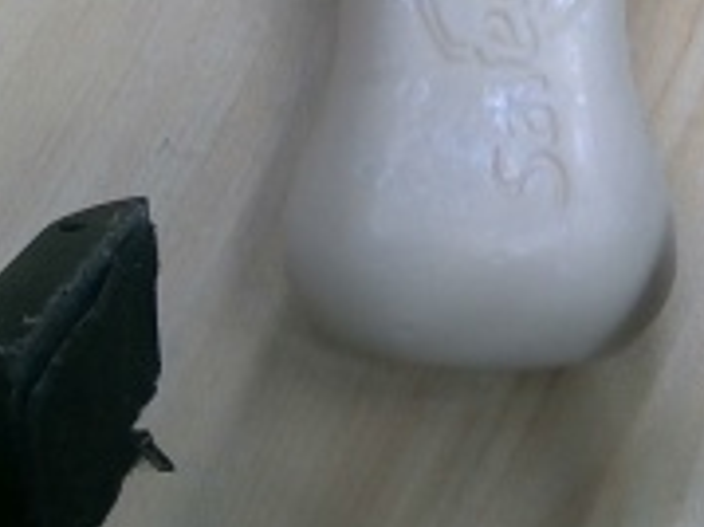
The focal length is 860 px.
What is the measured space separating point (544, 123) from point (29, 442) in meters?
0.07

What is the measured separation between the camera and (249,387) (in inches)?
5.22

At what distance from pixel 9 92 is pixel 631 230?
101 millimetres

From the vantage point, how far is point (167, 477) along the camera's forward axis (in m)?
0.13

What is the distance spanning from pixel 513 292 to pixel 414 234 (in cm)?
1.4

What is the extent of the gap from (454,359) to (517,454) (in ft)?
0.09

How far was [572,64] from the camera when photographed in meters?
0.10

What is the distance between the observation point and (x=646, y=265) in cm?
10.6

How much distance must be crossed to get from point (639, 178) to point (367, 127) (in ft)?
0.11

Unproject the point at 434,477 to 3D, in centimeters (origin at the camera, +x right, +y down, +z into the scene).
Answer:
(1.2, 3.2, 13.0)

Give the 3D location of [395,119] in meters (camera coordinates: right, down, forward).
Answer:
(0.005, -0.018, 0.105)

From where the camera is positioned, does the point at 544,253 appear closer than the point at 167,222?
Yes

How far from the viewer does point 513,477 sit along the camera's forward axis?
129 millimetres

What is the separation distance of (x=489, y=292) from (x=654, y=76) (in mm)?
56

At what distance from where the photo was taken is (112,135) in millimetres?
138

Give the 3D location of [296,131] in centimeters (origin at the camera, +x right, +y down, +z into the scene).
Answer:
(-0.9, -2.1, 13.7)

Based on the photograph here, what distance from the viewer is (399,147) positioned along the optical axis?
0.343 ft

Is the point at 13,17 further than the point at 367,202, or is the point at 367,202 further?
the point at 13,17

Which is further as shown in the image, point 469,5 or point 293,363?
point 293,363

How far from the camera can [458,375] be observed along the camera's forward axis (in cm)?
13.1

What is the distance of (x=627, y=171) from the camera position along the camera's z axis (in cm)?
10.5
